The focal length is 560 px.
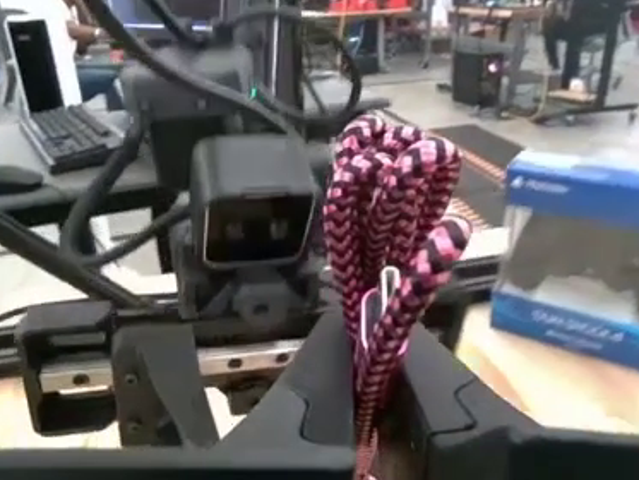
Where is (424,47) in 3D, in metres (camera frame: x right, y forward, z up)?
(0.979, 5.269, 1.819)

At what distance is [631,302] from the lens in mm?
540

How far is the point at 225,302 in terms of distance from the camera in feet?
0.767

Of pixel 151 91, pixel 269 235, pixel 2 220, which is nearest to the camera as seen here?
pixel 269 235

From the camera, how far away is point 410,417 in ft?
0.232

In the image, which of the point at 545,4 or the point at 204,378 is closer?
the point at 204,378

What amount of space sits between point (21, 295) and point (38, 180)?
0.312 meters

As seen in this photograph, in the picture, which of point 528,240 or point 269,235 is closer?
point 269,235

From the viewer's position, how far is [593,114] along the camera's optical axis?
468.3cm

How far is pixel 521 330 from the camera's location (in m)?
0.601

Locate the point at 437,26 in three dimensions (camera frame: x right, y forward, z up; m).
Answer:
(1.080, 5.138, 1.963)

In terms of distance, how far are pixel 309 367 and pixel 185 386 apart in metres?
0.129

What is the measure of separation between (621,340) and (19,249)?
0.597 metres

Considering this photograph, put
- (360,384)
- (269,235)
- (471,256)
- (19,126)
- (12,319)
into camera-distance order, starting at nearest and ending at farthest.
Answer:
(360,384), (269,235), (12,319), (471,256), (19,126)

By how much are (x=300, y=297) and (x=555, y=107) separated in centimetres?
491.8

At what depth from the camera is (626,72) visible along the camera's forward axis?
17.322 ft

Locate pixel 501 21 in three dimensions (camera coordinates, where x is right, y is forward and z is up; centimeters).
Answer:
(156.1, 484.0, 188.7)

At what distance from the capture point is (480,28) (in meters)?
4.961

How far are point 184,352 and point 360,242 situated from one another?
0.127m

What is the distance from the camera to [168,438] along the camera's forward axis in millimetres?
211

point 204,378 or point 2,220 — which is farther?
point 2,220

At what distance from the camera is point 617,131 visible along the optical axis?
423.2cm

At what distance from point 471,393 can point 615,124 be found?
5015 mm
